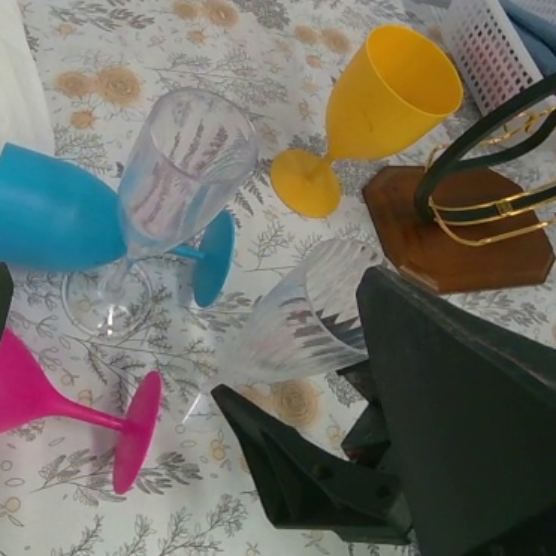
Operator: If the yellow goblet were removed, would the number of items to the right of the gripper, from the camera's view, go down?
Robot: yes
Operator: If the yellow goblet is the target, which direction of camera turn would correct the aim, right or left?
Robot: right
